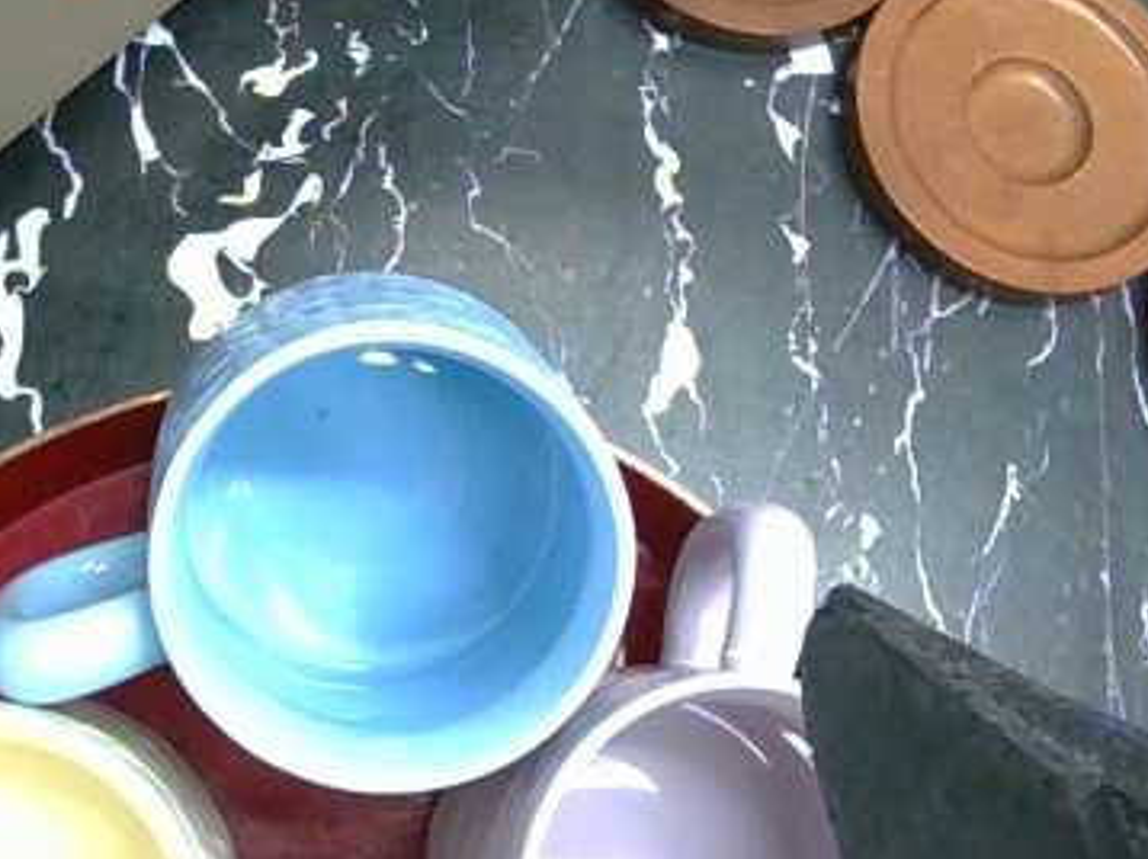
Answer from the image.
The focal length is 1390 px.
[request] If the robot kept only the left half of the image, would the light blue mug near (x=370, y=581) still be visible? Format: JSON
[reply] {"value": "yes"}
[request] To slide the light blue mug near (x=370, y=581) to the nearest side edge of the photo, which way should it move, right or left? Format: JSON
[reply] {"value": "left"}
